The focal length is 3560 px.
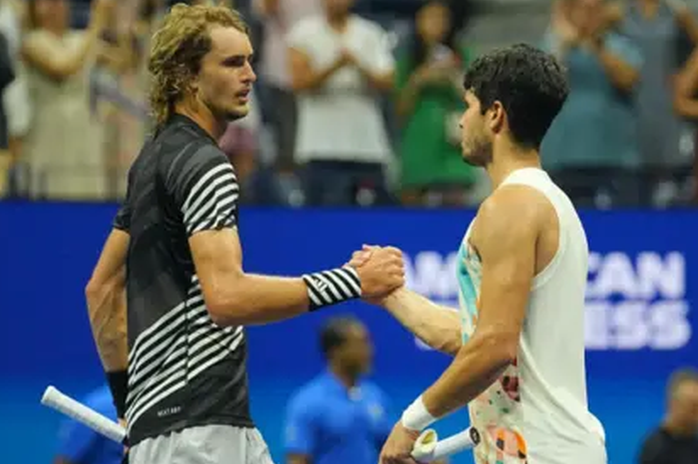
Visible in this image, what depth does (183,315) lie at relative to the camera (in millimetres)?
10186

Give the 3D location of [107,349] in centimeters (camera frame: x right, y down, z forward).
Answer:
(-76, 37, 1129)

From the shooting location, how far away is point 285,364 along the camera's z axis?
72.5 feet

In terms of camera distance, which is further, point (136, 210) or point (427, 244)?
point (427, 244)

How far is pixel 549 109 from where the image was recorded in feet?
32.1

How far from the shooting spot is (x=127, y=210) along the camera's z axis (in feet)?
34.9

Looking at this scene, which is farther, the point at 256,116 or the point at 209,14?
the point at 256,116

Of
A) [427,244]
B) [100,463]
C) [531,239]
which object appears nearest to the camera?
[531,239]

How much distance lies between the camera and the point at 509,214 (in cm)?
948

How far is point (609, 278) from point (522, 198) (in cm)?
1245

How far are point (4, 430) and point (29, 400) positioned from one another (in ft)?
0.83

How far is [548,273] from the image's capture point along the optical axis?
9.57 m

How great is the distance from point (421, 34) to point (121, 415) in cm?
1136

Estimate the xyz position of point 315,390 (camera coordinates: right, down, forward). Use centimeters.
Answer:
(-17, 84, 1886)

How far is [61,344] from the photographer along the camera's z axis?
2155 centimetres

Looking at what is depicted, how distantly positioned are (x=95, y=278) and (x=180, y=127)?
913 mm

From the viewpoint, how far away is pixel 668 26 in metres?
23.2

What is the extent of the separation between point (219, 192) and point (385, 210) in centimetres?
1173

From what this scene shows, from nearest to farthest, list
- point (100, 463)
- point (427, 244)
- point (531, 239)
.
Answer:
point (531, 239), point (100, 463), point (427, 244)

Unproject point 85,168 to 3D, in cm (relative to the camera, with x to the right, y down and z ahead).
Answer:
(-161, -39, 2186)

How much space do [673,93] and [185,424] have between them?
42.6ft

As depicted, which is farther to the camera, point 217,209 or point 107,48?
point 107,48

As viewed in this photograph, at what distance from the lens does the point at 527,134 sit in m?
9.81
